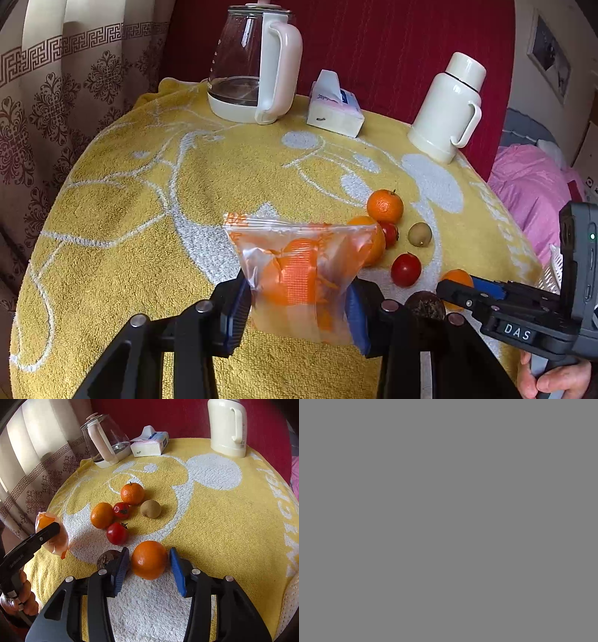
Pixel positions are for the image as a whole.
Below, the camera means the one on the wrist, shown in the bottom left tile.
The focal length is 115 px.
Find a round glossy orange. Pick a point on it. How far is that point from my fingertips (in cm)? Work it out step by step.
Where the fingertips would meet: at (149, 553), depth ~ 12.9 cm
Round glossy orange: at (149, 559), depth ~ 10.2 cm
Forward = object depth - fingertip depth = 10.2 - 12.9 = -2.7 cm
Right of the fingertips ~ 0.0 cm
Down from the fingertips ~ -0.1 cm
Straight-line distance = sqrt(forward**2 + right**2 + down**2) = sqrt((-2.7)**2 + 0.0**2 + (-0.1)**2) = 2.7 cm
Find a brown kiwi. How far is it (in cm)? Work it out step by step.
Pixel: (150, 508)
Opposite edges: (141, 504), (160, 513)
Apparent size = sqrt((160 - 141)**2 + (513 - 504)**2) = 21 px
Actual size ~ 2.9 cm
Distance from the camera = focal length * actual size / apparent size = 115 * 2.9 / 21 = 15.9 cm
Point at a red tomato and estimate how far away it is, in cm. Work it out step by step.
Pixel: (117, 533)
Opposite edges: (115, 545), (119, 522)
Apparent size = sqrt((119 - 115)**2 + (545 - 522)**2) = 23 px
Actual size ~ 3.1 cm
Distance from the camera = focal length * actual size / apparent size = 115 * 3.1 / 23 = 15.5 cm
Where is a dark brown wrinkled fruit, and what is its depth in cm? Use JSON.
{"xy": [106, 558], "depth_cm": 12.4}
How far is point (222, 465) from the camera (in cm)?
20.0
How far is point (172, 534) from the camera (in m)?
0.145
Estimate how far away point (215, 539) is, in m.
0.124
